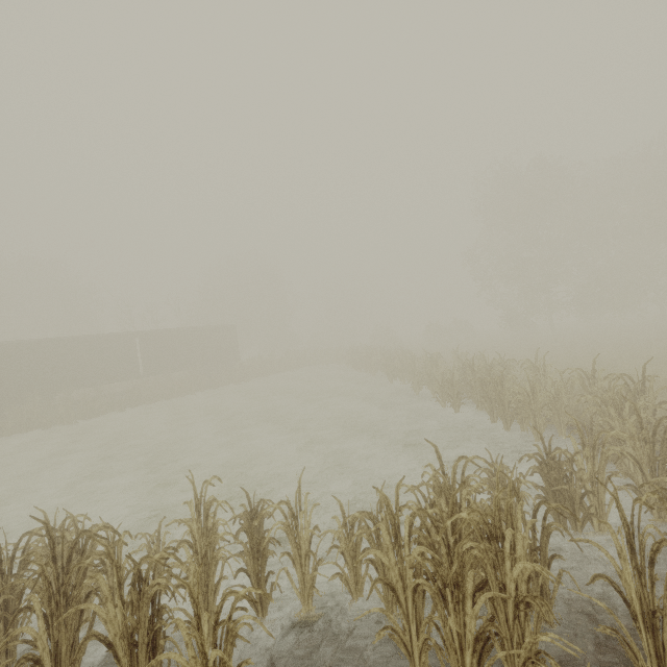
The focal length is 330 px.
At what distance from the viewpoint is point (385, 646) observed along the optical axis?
3875 millimetres

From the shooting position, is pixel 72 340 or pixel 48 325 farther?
pixel 48 325

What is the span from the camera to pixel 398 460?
942 centimetres

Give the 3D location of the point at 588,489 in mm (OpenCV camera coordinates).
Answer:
(3981, 2434, 5211)

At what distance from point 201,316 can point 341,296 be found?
96.7ft

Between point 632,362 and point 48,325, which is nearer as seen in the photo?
point 632,362

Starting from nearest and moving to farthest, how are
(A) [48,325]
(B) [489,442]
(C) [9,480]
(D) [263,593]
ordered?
(D) [263,593] < (B) [489,442] < (C) [9,480] < (A) [48,325]

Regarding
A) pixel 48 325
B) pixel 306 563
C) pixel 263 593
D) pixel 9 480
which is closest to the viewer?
pixel 263 593

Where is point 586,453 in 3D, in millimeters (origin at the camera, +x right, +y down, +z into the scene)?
(3691, 1758, 4871)

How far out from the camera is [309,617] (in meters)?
4.41

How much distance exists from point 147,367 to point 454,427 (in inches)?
990

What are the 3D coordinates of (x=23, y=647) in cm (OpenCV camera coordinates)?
(-423, 428, 455)

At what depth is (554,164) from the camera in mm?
30250

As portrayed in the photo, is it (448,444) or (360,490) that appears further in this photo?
(448,444)

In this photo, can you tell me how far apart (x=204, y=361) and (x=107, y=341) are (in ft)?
26.1

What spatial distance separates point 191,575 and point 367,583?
101 inches

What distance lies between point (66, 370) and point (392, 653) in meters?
27.5

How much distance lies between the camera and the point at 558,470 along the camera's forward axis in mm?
5359

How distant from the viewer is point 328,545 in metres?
6.00

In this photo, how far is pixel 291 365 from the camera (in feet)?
112
